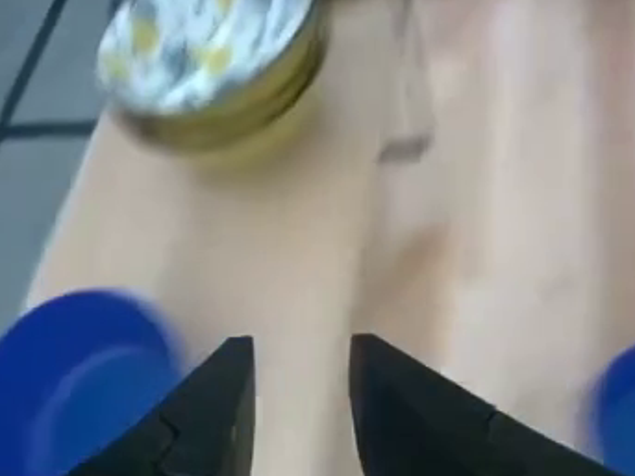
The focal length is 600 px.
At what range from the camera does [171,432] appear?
0.218ft

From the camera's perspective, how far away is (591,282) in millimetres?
428

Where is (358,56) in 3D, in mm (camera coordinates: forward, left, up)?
(378, -24, 111)

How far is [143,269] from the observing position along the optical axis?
13.46 inches

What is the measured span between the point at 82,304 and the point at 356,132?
6.99 inches

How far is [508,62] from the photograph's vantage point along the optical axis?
1.786ft

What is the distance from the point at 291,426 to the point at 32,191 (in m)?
1.653

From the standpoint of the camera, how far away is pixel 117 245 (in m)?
0.357

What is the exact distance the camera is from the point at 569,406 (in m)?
0.391

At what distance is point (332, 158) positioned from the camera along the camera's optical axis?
0.342 meters

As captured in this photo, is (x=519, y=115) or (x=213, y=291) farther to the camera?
(x=519, y=115)

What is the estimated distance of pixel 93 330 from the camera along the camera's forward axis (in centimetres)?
30.4

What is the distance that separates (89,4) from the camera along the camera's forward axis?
210.3 cm

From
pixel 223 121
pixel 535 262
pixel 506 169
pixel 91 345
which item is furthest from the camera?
pixel 506 169

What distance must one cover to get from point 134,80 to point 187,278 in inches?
4.45

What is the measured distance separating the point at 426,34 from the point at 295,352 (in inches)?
15.90

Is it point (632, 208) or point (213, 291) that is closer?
point (213, 291)

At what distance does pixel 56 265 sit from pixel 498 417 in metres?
0.345

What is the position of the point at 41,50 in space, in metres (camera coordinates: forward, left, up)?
(2.043, 0.975, 0.662)

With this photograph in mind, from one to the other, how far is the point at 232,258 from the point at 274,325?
1.95 inches

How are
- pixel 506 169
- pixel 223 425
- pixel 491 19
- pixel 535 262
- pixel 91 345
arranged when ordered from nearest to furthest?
1. pixel 223 425
2. pixel 91 345
3. pixel 535 262
4. pixel 506 169
5. pixel 491 19

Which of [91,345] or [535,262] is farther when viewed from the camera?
[535,262]

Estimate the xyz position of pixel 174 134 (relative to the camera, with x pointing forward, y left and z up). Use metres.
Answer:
(0.292, 0.071, 0.051)
